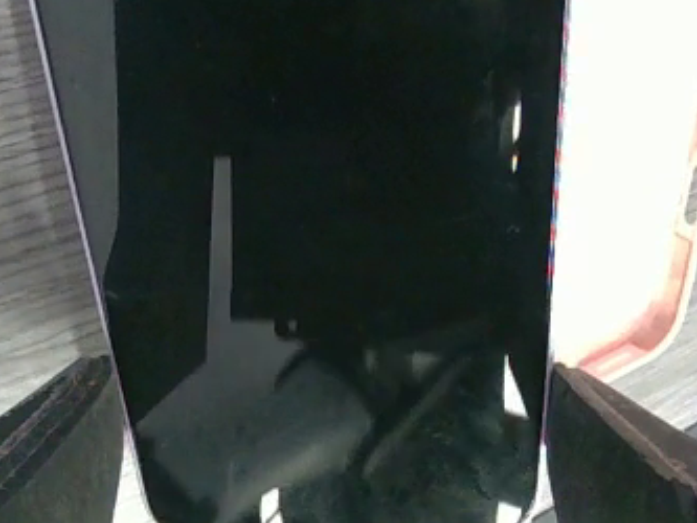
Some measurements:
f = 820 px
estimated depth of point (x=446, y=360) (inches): 6
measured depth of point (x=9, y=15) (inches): 5
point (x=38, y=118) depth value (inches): 5
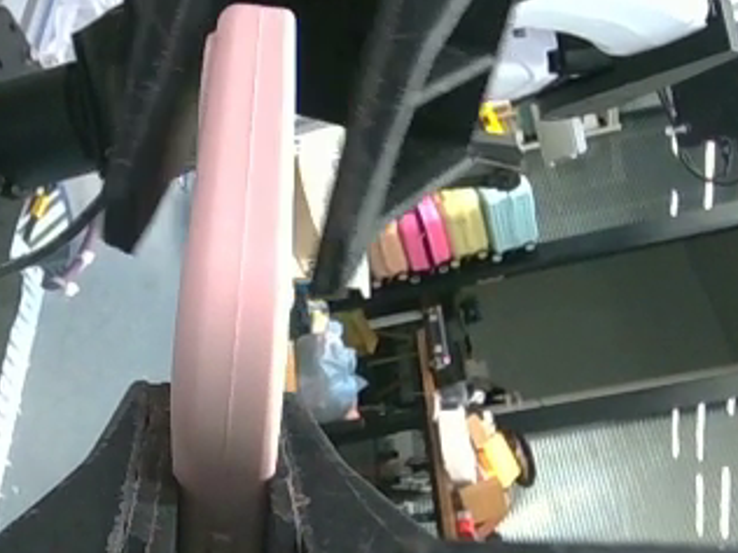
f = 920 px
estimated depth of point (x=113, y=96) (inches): 18
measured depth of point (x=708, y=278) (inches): 179
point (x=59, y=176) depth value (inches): 19
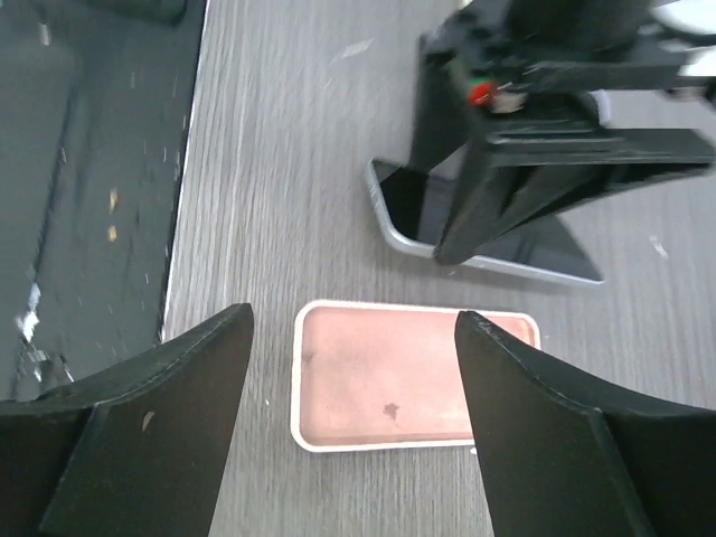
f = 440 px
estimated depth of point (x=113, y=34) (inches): 10
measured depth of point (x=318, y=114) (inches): 11
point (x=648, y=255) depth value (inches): 14
